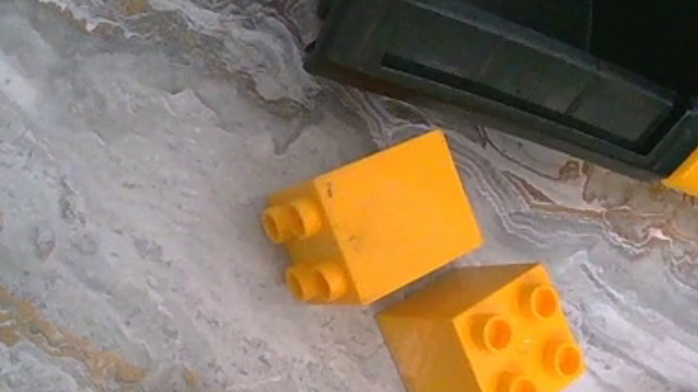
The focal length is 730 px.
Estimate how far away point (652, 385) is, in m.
0.253
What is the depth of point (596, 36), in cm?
24.8
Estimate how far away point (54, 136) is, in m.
0.170
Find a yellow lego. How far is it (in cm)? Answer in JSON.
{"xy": [377, 218], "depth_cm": 17.2}
